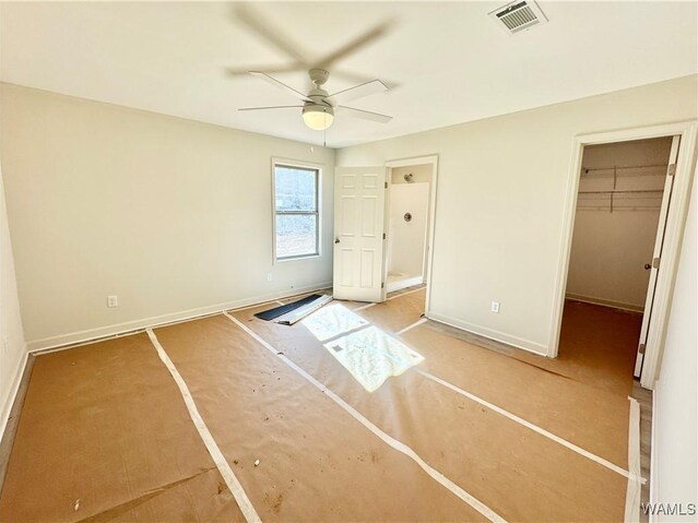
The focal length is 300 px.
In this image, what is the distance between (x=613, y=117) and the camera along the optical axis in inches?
98.8

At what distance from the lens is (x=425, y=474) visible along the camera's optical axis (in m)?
1.67

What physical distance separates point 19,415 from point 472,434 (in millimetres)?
3038

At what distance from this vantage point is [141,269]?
3403mm

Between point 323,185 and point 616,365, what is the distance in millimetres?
4357

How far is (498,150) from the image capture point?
3.21 metres

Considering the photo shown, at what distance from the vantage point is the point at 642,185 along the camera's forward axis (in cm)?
433

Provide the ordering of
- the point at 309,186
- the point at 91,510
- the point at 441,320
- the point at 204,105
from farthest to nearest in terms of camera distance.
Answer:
the point at 309,186
the point at 441,320
the point at 204,105
the point at 91,510

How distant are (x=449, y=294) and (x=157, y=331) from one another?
348cm

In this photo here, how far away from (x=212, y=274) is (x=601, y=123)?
4407 millimetres

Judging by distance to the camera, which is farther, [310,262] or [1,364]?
[310,262]

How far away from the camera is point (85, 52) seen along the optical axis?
203 cm

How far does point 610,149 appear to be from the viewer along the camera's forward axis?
178 inches

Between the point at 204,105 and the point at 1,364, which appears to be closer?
the point at 1,364

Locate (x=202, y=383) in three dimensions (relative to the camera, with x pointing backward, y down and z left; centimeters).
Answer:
(-247, 100, 120)

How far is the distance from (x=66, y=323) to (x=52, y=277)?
1.57 feet

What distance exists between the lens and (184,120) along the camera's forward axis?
3489 millimetres

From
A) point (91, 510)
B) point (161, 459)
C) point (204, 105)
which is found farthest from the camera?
point (204, 105)

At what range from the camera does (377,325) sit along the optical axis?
3772 mm

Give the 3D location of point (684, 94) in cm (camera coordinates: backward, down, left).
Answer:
(-220, -122, -245)

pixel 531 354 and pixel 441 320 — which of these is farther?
pixel 441 320

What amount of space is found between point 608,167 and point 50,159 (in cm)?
695

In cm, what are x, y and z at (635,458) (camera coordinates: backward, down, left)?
(-178, 116, -169)
